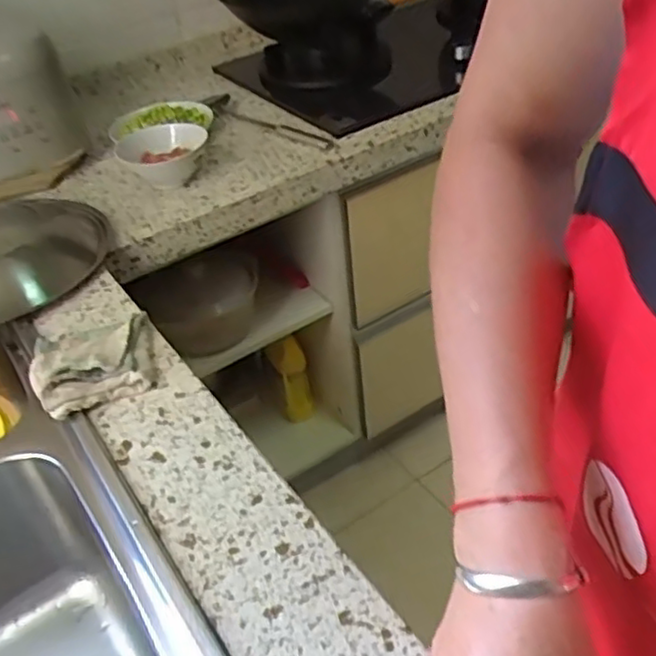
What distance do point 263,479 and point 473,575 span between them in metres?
0.30

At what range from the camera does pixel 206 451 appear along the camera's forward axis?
1.997 feet

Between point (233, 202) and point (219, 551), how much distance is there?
542 mm

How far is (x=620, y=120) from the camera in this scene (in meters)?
0.25

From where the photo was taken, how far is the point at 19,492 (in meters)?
0.65

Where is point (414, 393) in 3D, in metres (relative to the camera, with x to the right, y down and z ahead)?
(0.185, 0.140, 1.482)

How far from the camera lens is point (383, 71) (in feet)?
4.29

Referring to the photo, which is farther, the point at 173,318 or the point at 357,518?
the point at 357,518

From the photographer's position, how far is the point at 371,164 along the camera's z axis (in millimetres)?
1065

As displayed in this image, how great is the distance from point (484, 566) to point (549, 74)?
219 millimetres

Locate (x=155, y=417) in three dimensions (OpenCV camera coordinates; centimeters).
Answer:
(-16.0, 8.3, 64.4)

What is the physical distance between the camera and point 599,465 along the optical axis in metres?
0.33

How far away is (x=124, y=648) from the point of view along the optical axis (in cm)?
68.3

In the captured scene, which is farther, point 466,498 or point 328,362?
point 328,362

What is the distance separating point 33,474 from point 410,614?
0.92m

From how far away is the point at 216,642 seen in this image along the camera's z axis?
0.47 metres

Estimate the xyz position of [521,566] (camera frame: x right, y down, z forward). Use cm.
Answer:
(8.0, 9.8, 28.6)

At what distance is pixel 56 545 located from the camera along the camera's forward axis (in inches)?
27.99

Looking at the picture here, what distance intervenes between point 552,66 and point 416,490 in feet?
4.20

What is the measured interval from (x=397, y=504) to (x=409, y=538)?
0.243 ft

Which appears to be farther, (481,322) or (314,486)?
(314,486)

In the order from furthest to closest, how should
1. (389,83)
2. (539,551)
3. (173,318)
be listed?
(389,83), (173,318), (539,551)

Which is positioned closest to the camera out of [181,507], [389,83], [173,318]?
[181,507]
